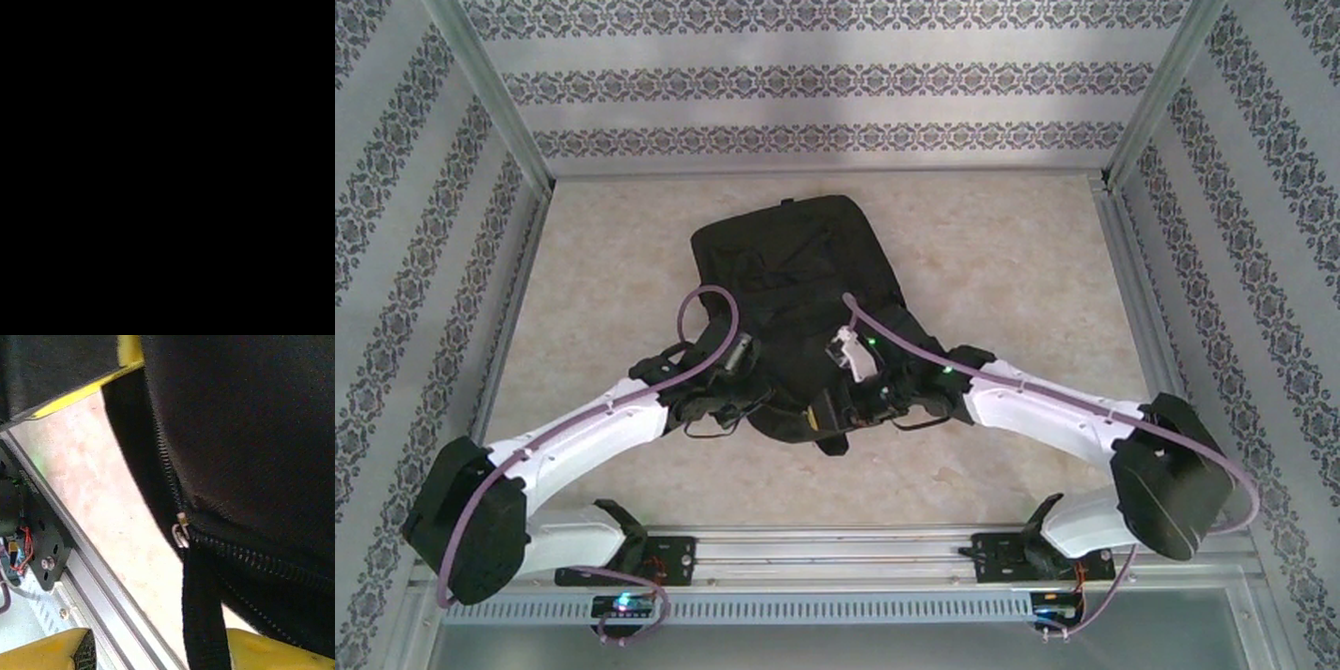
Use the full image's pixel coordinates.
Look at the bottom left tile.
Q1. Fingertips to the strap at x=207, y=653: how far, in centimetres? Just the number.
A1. 1.3

